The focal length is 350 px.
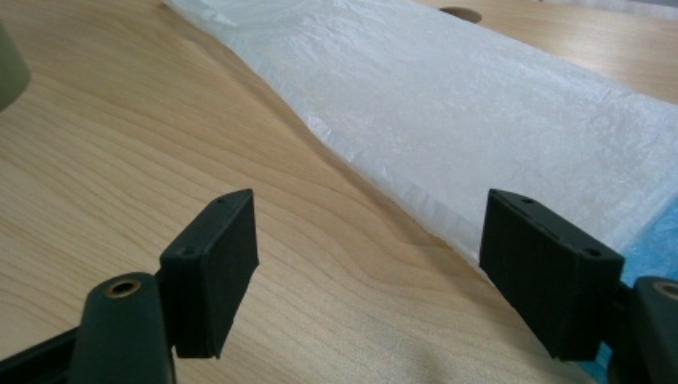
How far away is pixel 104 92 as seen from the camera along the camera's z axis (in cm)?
27.2

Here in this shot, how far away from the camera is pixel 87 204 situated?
19.1 centimetres

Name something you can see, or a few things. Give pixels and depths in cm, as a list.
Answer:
- white bag (480, 103): 24.7 cm

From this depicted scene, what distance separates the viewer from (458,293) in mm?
150

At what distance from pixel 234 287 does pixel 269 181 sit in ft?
0.393

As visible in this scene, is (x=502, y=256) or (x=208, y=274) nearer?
(x=208, y=274)

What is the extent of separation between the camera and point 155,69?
29.4 cm

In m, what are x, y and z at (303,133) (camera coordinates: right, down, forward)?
(-0.023, -0.038, 0.229)

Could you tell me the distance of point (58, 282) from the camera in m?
0.157

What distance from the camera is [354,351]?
134 mm

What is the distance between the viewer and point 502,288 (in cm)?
9.2

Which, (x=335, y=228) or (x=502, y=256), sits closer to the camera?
(x=502, y=256)

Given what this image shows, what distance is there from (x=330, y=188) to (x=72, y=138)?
18.0cm

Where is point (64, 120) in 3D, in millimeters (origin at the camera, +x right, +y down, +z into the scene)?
(-195, -50, 246)

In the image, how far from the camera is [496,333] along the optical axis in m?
0.138

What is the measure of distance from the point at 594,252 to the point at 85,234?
21.0cm

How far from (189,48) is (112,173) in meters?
0.166

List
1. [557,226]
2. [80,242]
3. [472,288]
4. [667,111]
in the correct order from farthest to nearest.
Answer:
1. [667,111]
2. [80,242]
3. [472,288]
4. [557,226]
